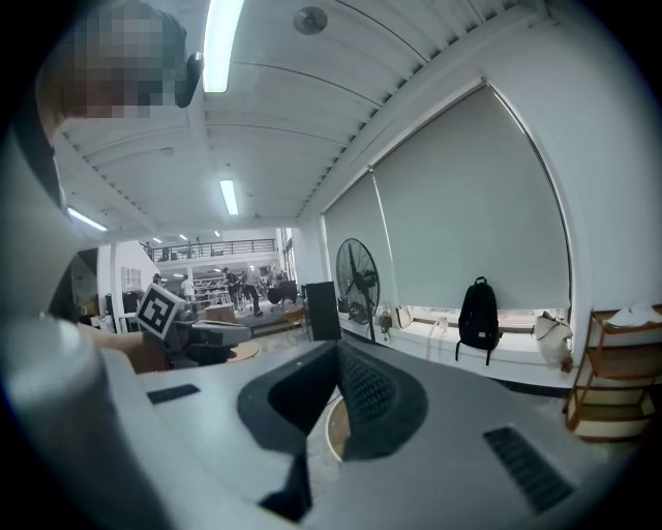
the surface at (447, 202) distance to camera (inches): 48.5
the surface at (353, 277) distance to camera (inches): 56.3
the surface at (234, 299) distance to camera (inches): 162.0
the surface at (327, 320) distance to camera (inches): 80.1
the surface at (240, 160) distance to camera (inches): 70.5
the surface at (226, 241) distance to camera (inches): 170.1
